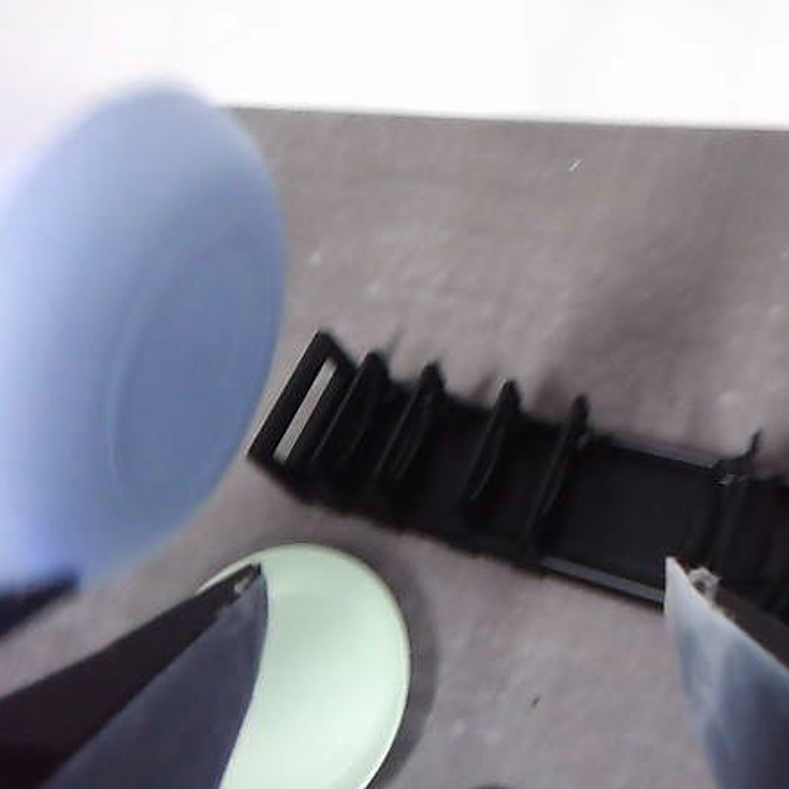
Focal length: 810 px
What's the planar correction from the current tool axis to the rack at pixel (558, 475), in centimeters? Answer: right 5.5 and down 16.5
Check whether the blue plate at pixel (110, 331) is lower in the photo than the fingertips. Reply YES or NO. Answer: NO
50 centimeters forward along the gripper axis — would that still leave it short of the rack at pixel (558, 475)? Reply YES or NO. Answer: NO
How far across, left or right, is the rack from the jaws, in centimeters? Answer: right 5.5
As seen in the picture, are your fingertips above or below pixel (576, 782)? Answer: above
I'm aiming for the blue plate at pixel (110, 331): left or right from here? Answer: left
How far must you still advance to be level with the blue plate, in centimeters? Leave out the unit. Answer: 15.3
